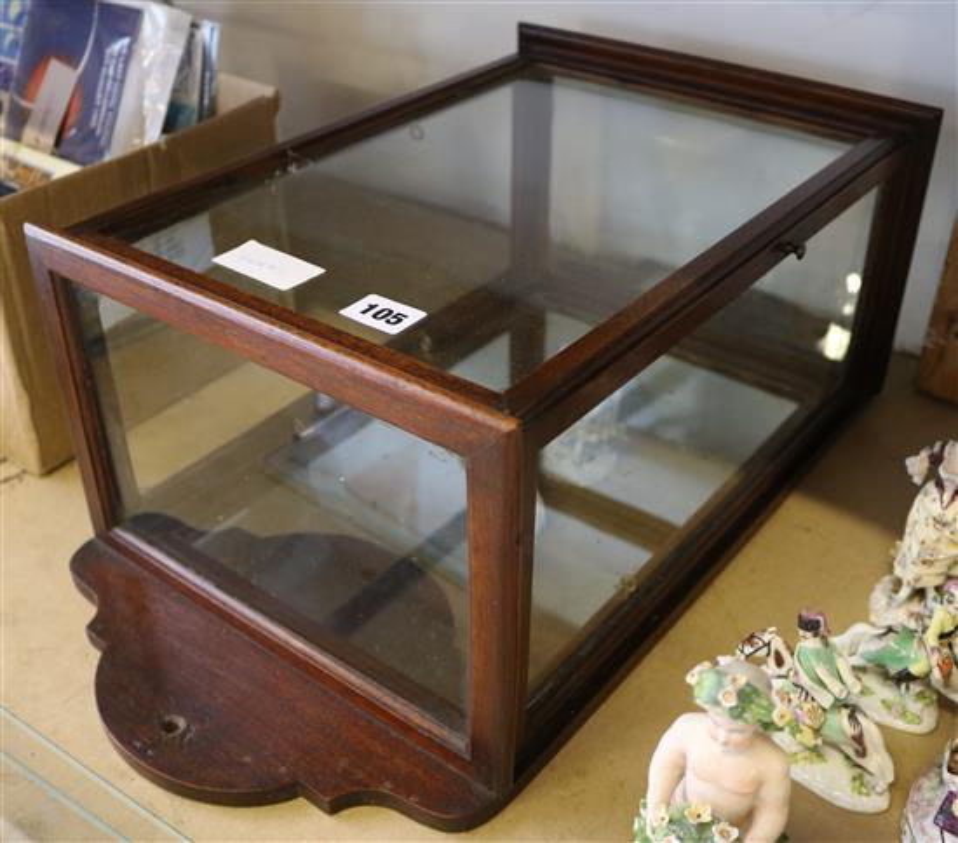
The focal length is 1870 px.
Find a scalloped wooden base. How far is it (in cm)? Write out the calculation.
Position in the image: (246, 713)
Endpoints: (89, 626), (465, 828)
Span in pixels = √((465 − 89)² + (828 − 626)²) = 427 px
True span ≈ 21.6 cm
Distance = focal length × true span ÷ span in pixels = 1870 × 21.6 ÷ 427 = 94.6 cm
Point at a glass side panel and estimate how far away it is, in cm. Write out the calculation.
Position in the image: (504, 213)
Endpoints: (138, 244), (843, 150)
Span in pixels = √((843 − 138)² + (244 − 150)²) = 711 px
True span ≈ 40.6 cm
Distance = focal length × true span ÷ span in pixels = 1870 × 40.6 ÷ 711 = 106.8 cm
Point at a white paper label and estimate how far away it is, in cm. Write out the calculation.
Position in the image: (269, 265)
Endpoints: (218, 255), (321, 274)
Span in pixels = √((321 − 218)² + (274 − 255)²) = 105 px
True span ≈ 5.2 cm
Distance = focal length × true span ÷ span in pixels = 1870 × 5.2 ÷ 105 = 92.6 cm
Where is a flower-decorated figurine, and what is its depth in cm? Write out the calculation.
Position in the image: (823, 732)
Endpoints: (751, 633), (882, 810)
Span in pixels = √((882 − 751)² + (810 − 633)²) = 220 px
True span ≈ 10.8 cm
Distance = focal length × true span ÷ span in pixels = 1870 × 10.8 ÷ 220 = 91.8 cm
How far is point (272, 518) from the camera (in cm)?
107.5
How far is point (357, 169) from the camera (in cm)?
106.0
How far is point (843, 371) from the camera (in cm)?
118.1
